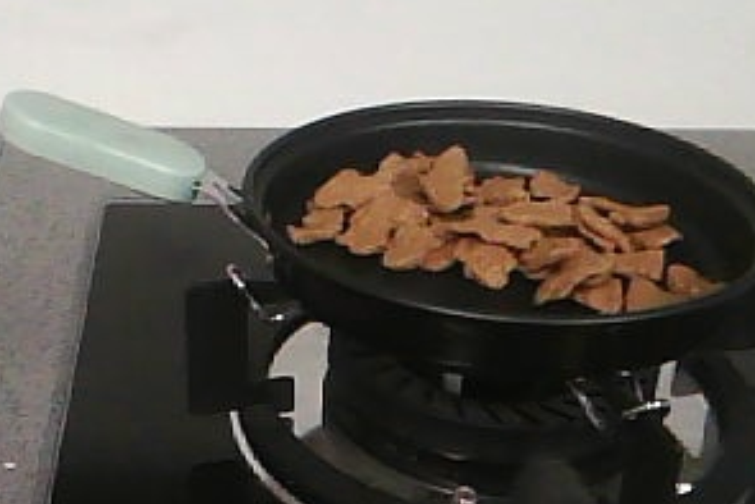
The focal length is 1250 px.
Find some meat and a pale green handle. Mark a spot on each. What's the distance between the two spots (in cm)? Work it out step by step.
Meat: pixel (497, 228), depth ≈ 40.5 cm
Pale green handle: pixel (103, 147), depth ≈ 37.3 cm
Difference in the image plane ≈ 12.6 cm
Depth difference = 40.5 − 37.3 = 3.2 cm
Straight-line distance = √(difference in the image plane² + depth difference²) = √(12.6² + 3.2²) = 13.0 cm
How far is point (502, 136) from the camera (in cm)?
47.3
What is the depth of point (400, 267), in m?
0.403
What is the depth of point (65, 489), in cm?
41.1
